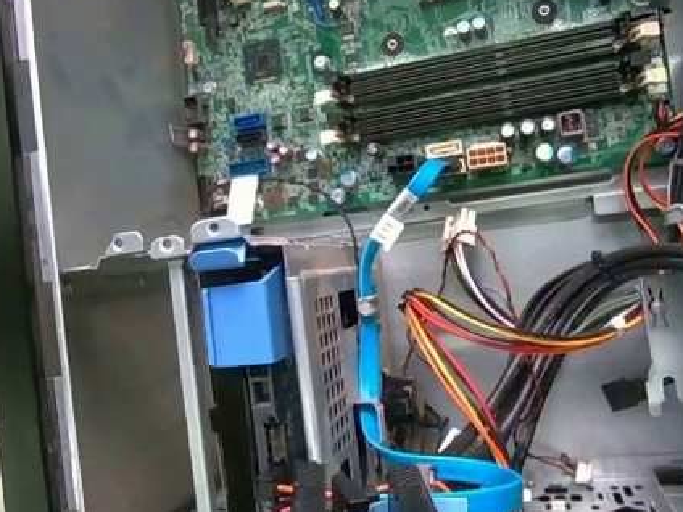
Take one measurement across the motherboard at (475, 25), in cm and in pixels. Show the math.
Real span ≈ 24.5 cm
Endpoints: (182, 35), (660, 19)
Span in the image = sqrt((660 - 182)^2 + (35 - 19)^2) = 478 px
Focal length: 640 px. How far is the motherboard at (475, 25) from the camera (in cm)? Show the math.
Depth = focal length * real span / span in the image = 640 * 24.5 / 478 = 32.8 cm
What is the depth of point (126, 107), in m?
0.311
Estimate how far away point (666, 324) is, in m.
0.252
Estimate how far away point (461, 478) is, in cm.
21.4
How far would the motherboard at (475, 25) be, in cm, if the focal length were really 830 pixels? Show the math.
Depth = focal length * real span / span in the image = 830 * 24.5 / 478 = 42.5 cm
